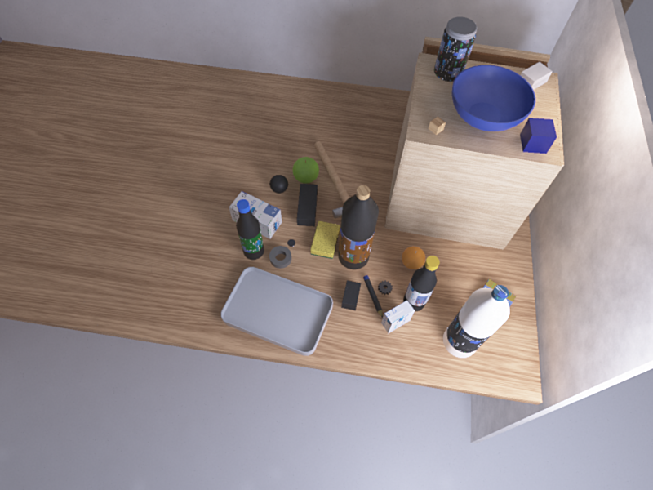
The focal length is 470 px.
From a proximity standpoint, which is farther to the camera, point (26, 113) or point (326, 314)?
point (26, 113)

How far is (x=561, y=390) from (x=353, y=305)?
1.717 feet

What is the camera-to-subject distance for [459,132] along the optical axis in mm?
1071

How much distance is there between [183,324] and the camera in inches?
48.09

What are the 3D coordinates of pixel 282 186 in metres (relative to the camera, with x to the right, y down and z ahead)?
(-0.132, -0.173, 1.393)

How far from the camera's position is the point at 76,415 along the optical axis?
1724 millimetres

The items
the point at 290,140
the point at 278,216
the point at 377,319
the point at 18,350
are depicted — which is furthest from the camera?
the point at 18,350

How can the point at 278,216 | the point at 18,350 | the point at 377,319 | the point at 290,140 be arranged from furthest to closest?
the point at 18,350, the point at 290,140, the point at 278,216, the point at 377,319

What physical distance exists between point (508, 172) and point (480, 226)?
23.2 centimetres

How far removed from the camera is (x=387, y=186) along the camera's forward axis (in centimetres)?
145.7

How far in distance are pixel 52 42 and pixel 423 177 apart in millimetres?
1489

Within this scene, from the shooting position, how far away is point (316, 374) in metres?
1.816

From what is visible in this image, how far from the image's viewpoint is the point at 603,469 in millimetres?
1671

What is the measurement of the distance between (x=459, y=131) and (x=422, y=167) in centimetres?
11.4

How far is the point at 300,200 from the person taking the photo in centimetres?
138.1

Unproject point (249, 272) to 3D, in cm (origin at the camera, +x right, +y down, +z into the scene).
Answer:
(-21.3, 7.6, 129.7)

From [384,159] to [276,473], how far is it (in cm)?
113.9

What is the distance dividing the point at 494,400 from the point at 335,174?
0.892 meters

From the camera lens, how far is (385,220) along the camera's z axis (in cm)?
138.7

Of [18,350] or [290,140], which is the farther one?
[18,350]

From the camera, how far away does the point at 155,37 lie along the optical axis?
164.0 centimetres

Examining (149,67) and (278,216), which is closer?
(278,216)

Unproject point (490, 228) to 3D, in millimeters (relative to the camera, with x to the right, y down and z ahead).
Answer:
(445, -46, 1278)
